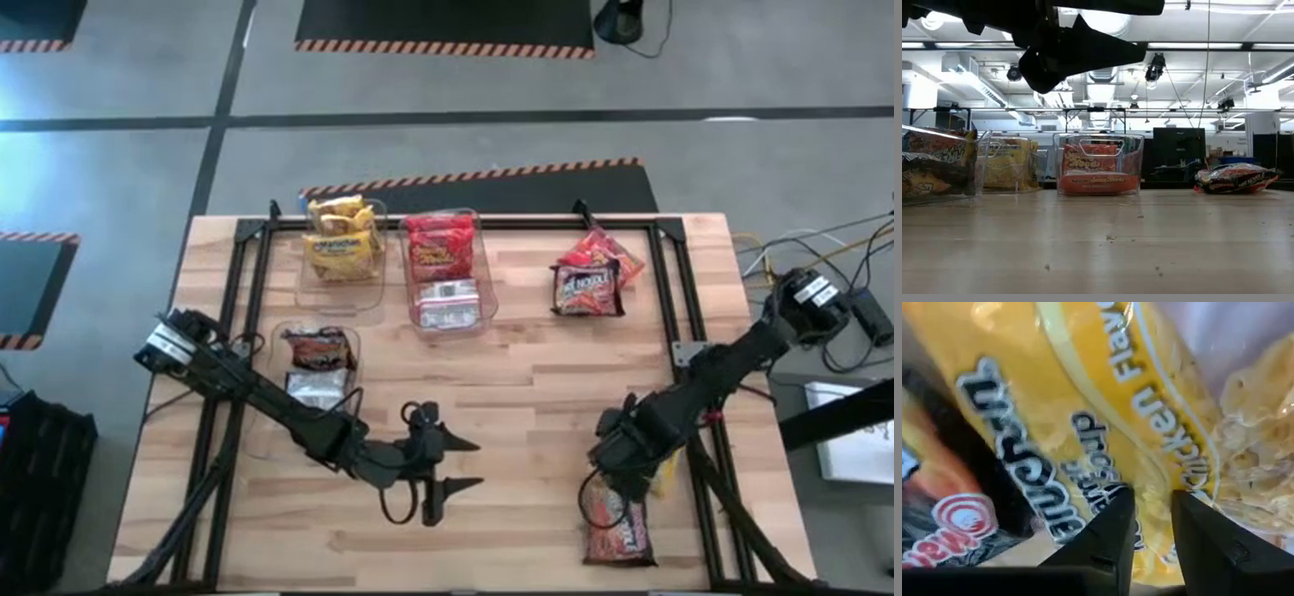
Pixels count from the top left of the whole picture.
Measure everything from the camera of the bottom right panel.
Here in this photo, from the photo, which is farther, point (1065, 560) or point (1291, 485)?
point (1291, 485)

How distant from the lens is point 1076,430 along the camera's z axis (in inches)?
3.42

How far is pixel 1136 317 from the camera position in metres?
0.07

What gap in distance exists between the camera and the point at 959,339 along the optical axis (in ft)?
0.26

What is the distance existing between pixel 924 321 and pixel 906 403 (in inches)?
1.10

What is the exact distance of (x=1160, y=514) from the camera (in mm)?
102

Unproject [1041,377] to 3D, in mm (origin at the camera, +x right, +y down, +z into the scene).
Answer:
(-14, -19, 81)

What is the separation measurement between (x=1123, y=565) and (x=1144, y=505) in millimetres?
33

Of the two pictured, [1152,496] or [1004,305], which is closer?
[1004,305]

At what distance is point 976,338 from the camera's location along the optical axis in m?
0.08

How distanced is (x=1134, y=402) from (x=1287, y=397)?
4.3 centimetres

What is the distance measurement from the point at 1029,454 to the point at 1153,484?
39 mm

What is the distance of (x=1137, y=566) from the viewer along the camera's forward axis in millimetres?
114

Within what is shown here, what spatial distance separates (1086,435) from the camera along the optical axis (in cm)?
8.7

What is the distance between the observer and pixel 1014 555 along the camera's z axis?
15.0cm

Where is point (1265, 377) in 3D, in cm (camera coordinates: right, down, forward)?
(4.6, -2.0, 7.8)

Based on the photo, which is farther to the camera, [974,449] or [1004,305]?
[974,449]

